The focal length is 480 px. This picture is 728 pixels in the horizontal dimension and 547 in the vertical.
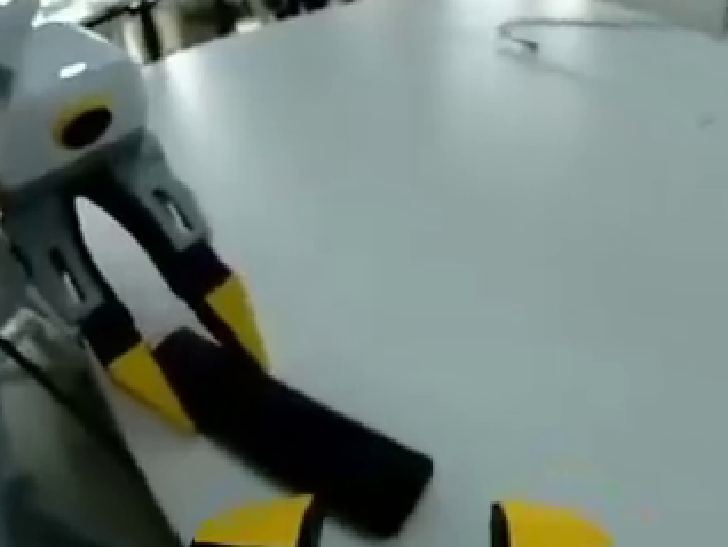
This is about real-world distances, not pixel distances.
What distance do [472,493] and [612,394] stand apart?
8.3cm

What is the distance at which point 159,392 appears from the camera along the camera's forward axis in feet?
0.64

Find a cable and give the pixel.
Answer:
(532, 44)

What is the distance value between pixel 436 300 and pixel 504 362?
53 mm

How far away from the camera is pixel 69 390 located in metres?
0.23

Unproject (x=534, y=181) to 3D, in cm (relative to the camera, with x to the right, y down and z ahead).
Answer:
(12.5, -6.8, 33.7)

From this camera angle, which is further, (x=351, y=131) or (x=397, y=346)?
(x=351, y=131)

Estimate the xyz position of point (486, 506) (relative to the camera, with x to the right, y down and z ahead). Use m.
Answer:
(0.047, 0.093, 0.172)

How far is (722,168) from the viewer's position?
33.9cm

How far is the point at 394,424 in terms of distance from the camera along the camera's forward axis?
206 millimetres

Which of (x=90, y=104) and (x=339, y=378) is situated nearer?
(x=90, y=104)

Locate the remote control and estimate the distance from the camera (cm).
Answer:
(294,435), 19.1 cm

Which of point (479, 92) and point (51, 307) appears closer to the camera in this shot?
point (51, 307)

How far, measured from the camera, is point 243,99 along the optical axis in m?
0.51

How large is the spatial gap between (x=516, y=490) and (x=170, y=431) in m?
0.16

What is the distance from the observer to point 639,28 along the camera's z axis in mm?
715

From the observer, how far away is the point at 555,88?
47.5 cm

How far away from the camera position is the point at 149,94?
575 mm

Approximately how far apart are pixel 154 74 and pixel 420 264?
598mm
